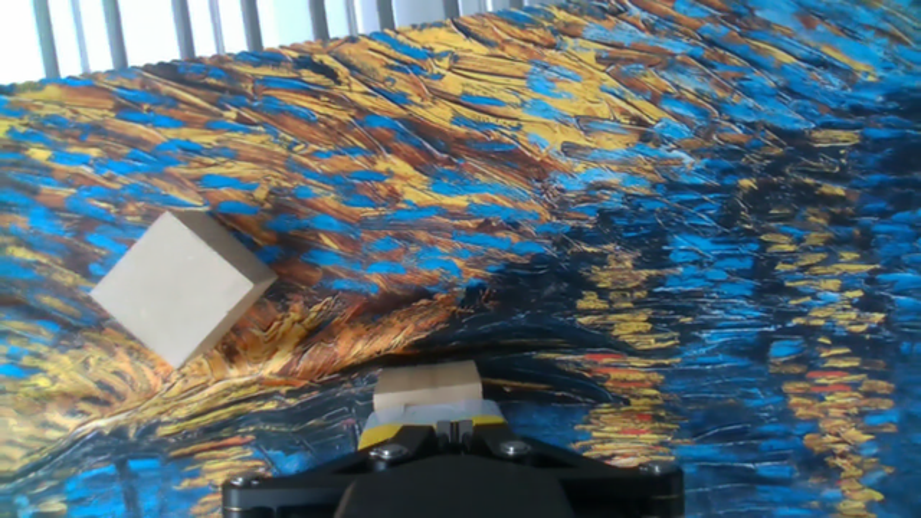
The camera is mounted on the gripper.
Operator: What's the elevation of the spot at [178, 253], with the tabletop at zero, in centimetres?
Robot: 5.8
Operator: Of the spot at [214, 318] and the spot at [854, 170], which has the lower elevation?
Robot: spot at [854, 170]
